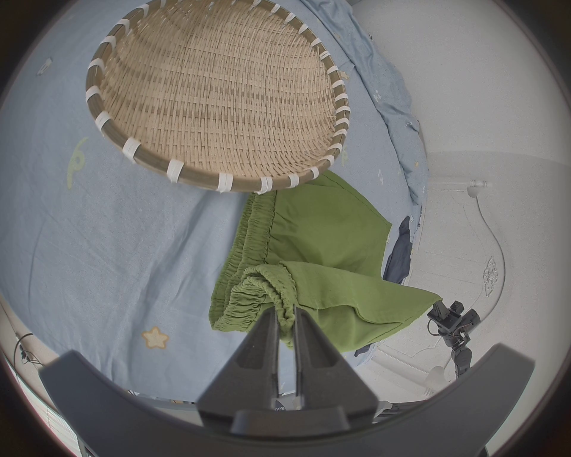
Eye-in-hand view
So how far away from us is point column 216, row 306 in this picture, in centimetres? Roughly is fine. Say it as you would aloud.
seventeen centimetres
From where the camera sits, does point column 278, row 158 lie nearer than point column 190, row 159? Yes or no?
no
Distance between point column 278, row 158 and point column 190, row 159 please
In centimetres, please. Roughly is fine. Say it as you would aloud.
ten centimetres
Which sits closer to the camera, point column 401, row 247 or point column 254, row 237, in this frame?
point column 254, row 237
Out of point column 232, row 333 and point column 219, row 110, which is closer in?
point column 219, row 110
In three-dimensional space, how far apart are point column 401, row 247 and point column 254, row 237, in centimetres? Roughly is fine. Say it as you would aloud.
sixty-nine centimetres
